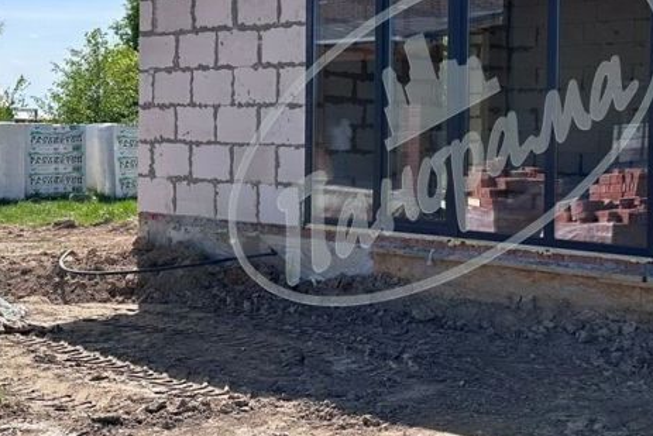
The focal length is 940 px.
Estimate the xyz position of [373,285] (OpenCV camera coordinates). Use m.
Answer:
(0.38, 0.54, 7.62)

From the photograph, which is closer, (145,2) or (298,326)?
(298,326)

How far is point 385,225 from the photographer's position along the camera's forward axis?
751 cm

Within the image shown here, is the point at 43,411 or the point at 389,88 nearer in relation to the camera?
the point at 43,411

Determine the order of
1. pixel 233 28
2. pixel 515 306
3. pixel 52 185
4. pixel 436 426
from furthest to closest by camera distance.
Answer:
pixel 52 185
pixel 233 28
pixel 515 306
pixel 436 426

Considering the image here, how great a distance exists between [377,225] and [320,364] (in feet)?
5.49

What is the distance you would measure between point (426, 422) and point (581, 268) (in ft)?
6.30

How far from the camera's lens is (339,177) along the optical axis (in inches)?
312

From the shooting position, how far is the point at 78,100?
3645 centimetres

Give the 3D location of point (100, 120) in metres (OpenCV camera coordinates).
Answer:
(-8.03, -3.56, 34.76)

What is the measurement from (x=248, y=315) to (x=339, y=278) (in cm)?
78

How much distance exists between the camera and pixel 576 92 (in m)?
7.93

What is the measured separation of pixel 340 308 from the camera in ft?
24.9

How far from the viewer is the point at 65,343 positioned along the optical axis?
7063mm

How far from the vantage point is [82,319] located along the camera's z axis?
26.0 feet

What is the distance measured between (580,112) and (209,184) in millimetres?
3511

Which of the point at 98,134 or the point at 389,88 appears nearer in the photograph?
the point at 389,88

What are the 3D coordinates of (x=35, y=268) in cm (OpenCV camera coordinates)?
(-284, 48, 980)

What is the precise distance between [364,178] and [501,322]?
1.78 metres

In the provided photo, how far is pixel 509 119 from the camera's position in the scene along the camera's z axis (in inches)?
295

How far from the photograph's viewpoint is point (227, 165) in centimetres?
877

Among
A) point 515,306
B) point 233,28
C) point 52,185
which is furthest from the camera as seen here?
point 52,185

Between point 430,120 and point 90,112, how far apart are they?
30038mm
